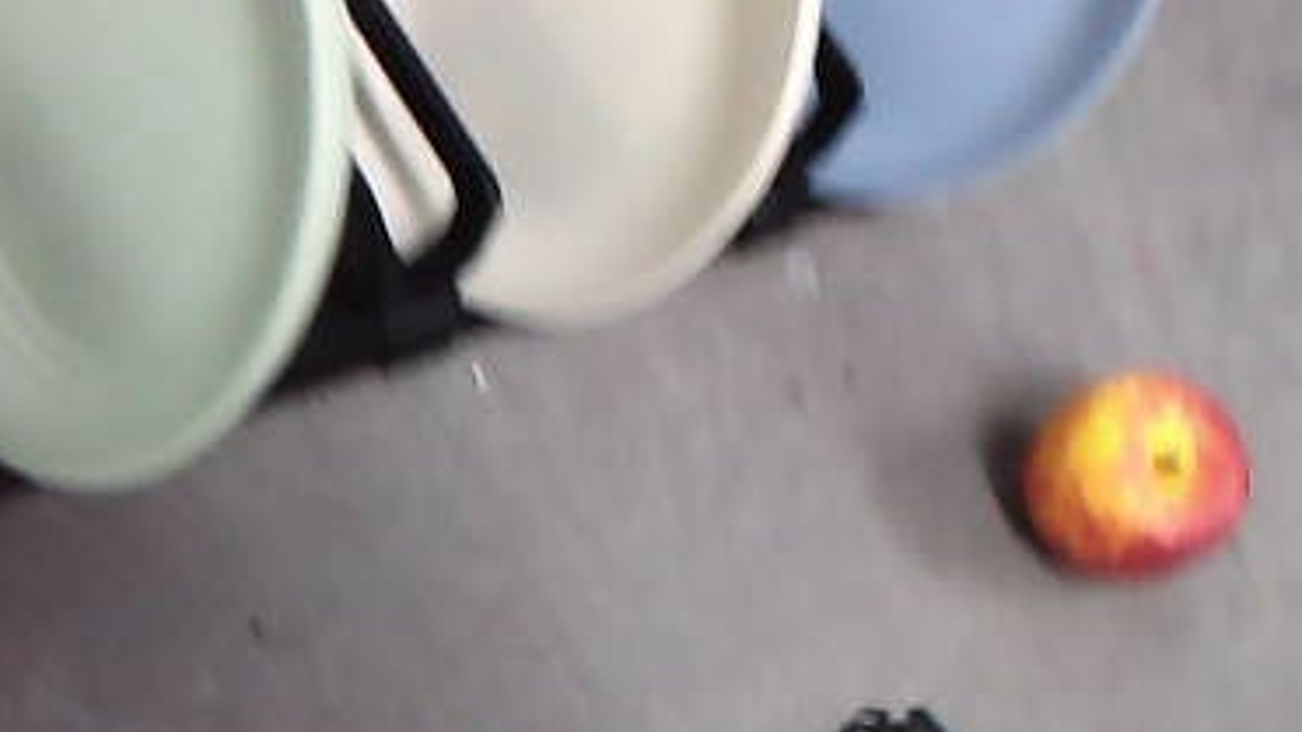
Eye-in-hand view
<question>Mirror this picture across its vertical midline: is the apple now right or left of centre?</question>
<answer>left</answer>
<question>Suppose you stand behind the camera facing the same way. Which shoulder, right or left, is the apple closer to?</question>
<answer>right</answer>
